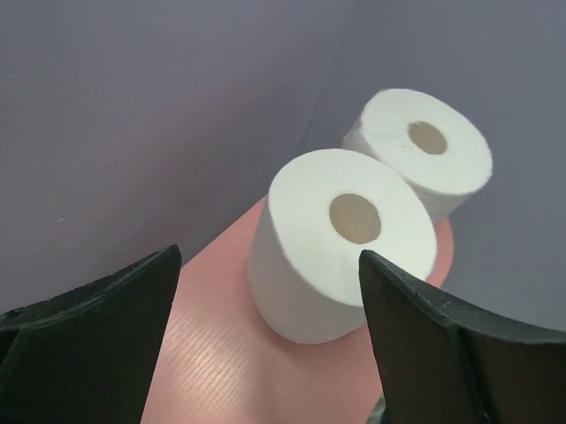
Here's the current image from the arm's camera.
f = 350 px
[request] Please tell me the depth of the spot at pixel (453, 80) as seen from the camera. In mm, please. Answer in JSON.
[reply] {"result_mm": 459}
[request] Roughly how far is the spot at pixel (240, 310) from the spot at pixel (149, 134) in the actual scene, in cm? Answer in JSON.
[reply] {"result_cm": 15}
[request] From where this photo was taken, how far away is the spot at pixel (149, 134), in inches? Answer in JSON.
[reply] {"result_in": 10}
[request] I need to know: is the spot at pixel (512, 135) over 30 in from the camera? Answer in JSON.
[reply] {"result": false}
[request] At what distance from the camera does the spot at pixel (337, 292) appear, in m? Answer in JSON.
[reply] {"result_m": 0.18}
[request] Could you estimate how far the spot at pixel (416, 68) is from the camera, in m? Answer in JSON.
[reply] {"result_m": 0.47}
